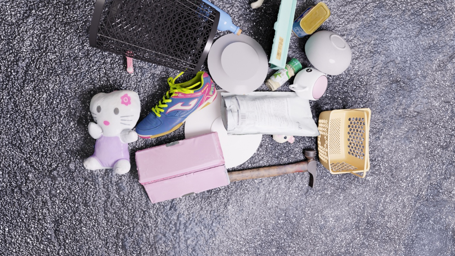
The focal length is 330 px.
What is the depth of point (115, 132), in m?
0.778
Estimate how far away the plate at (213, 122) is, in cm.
92.2
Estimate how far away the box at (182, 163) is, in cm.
87.7
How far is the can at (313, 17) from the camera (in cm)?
91.8
